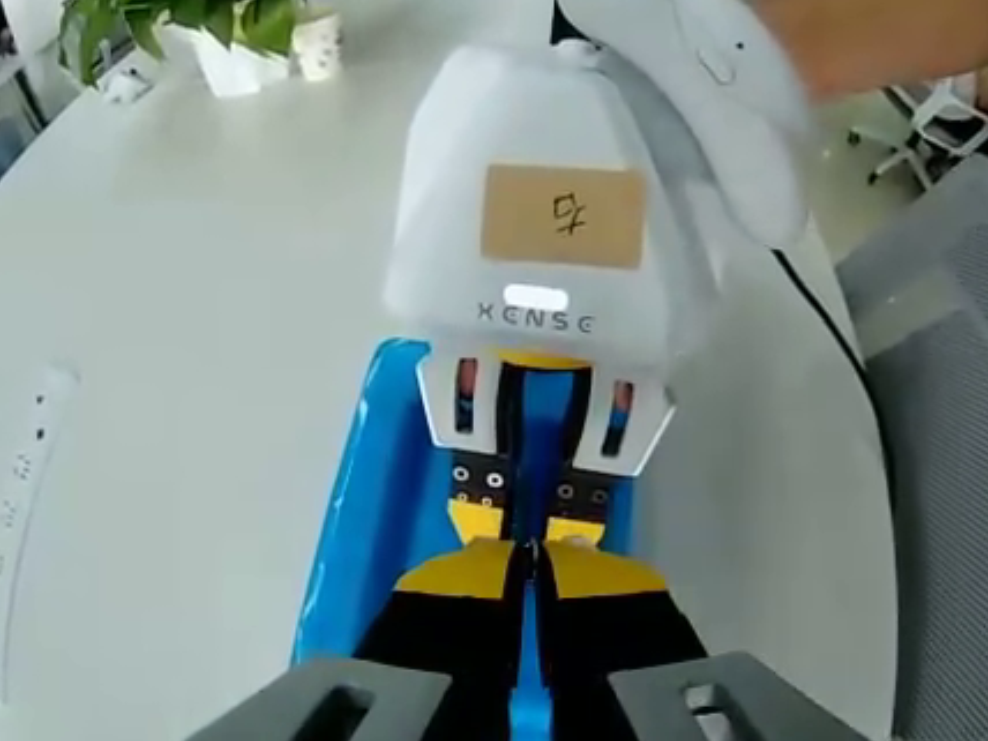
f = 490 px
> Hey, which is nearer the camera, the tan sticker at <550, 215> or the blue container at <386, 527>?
tan sticker
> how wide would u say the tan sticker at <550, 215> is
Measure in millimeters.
15
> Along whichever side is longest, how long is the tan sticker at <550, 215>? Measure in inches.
1.0
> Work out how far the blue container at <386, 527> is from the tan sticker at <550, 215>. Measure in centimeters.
19.6
